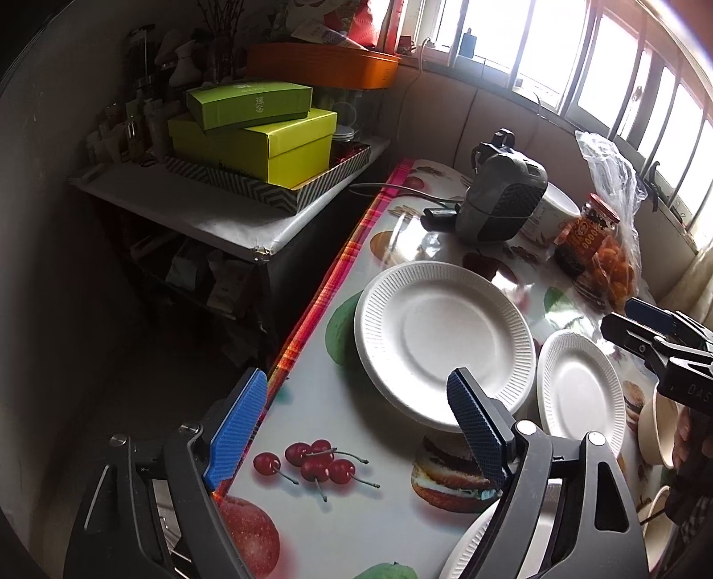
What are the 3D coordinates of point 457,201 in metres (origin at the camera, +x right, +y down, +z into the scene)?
(0.162, -0.153, 0.393)

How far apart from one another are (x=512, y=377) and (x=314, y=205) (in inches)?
12.39

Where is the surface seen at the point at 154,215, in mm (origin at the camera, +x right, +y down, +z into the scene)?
(-304, -127, 320)

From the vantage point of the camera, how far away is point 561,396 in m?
0.204

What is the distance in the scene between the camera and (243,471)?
15.0 cm

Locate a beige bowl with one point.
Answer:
(655, 428)

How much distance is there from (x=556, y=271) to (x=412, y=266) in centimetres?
27.2

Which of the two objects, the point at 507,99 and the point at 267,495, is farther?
the point at 507,99

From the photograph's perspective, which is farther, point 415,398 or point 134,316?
point 134,316

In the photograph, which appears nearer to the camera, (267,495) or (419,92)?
(267,495)

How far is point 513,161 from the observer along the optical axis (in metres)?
0.237

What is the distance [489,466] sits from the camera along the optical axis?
0.065 meters

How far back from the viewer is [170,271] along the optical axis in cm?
53.2

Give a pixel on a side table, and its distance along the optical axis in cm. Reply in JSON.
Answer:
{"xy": [201, 205], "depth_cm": 33.0}

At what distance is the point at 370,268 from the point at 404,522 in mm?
234

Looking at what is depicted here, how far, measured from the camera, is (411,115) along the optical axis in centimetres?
51.7

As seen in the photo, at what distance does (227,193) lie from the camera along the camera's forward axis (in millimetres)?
352

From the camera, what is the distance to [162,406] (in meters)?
0.667

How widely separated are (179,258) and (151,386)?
0.504 metres
